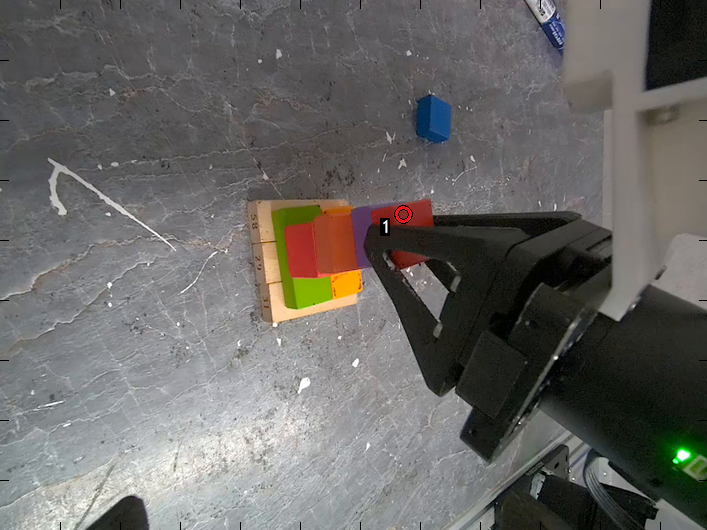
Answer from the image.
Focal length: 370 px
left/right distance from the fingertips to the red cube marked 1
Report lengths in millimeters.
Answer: right: 41 millimetres
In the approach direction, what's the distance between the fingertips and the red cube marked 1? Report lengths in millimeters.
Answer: approx. 123 millimetres
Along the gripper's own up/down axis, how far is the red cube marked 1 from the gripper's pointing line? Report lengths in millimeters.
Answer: up: 42 millimetres
